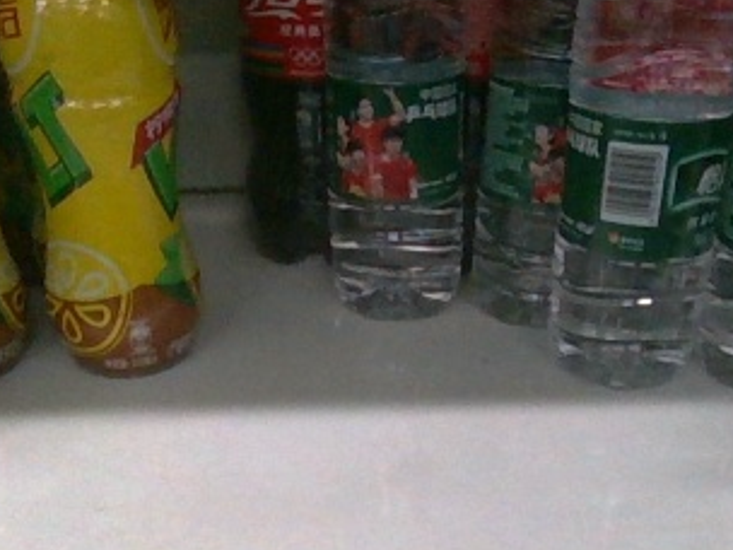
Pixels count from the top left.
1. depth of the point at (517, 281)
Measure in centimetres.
around 46.4 centimetres
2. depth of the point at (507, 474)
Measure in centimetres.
around 35.8 centimetres
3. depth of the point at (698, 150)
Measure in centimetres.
around 37.0 centimetres
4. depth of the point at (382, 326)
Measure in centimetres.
around 47.2 centimetres
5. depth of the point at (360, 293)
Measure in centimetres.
around 47.9 centimetres
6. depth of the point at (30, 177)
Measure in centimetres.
around 41.2 centimetres
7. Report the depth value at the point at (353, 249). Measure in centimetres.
around 47.0 centimetres
